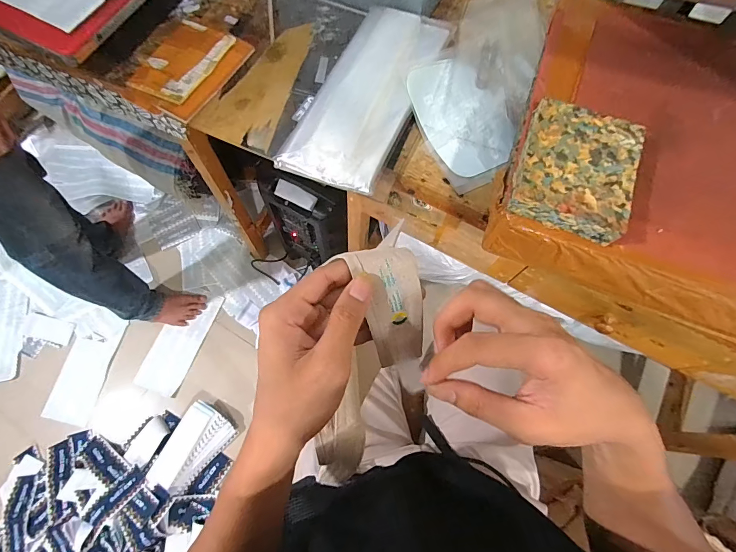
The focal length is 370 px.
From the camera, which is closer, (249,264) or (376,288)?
(376,288)

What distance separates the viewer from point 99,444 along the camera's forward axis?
1.08 meters

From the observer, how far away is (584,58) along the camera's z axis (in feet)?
1.57

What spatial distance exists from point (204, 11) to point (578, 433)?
84.3 cm

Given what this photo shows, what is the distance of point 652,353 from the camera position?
2.075ft

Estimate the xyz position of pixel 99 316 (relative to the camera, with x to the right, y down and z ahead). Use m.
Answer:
(-0.926, 0.141, 1.215)

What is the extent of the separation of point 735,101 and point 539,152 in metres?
0.28

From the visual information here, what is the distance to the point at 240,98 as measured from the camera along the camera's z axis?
0.61 m

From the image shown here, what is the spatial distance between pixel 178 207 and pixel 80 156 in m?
0.51

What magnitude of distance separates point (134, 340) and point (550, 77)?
132.4cm

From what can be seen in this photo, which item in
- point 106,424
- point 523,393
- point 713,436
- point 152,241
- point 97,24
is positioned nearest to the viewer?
point 523,393

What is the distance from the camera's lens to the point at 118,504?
98.1 centimetres

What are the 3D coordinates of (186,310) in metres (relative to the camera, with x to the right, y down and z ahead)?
(-0.621, 0.118, 1.221)

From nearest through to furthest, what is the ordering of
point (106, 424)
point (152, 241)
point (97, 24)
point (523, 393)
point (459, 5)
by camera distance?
point (523, 393) → point (97, 24) → point (459, 5) → point (106, 424) → point (152, 241)

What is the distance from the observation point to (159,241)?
1336 millimetres

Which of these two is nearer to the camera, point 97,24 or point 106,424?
point 97,24

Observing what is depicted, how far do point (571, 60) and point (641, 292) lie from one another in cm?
29.4

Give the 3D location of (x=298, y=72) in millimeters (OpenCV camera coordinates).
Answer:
(-119, -346, 628)

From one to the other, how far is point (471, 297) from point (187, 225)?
1.36 m

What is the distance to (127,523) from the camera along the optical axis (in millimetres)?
967

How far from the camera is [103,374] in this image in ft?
3.84

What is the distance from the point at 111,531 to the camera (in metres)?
0.97

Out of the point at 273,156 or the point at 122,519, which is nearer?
the point at 273,156
